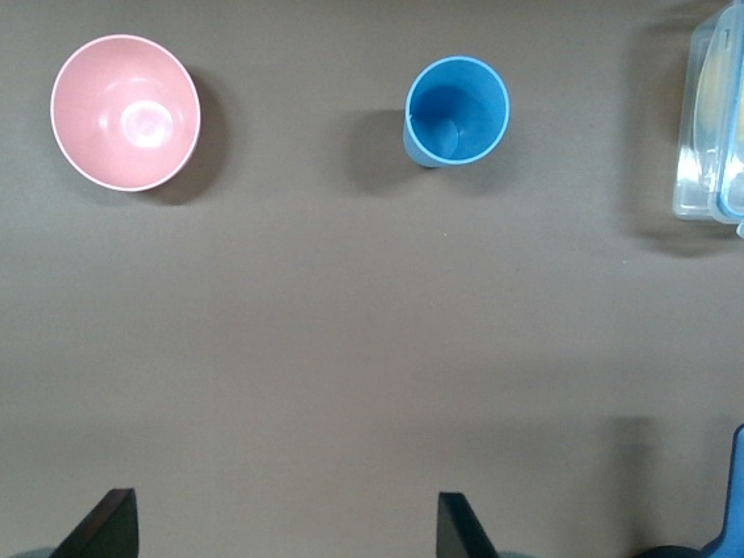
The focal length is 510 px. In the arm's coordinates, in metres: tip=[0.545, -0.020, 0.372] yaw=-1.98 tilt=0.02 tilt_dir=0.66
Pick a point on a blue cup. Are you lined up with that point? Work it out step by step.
Blue cup: pixel (458, 99)
Spot straight below the gripper: (317, 335)
Error right in the image ≈ 0.135 m
Error up in the image ≈ 0.224 m
Image right, in the arm's axes = (cos(yaw), sin(yaw)) = (cos(-1.98), sin(-1.98)) = (-0.398, -0.917)
Image up, in the arm's axes = (-sin(yaw), cos(yaw)) = (0.917, -0.398)
Move = error right · image right + error up · image up = 0.135 · (-0.398, -0.917) + 0.224 · (0.917, -0.398) = (0.152, -0.213) m
Goal = tip + move = (0.545, -0.020) + (0.152, -0.213) = (0.697, -0.233) m
Distance to move = √(0.152² + (-0.213)²) = 0.262 m
Lined up (within 0.02 m)? 0.262 ≥ 0.02, so no
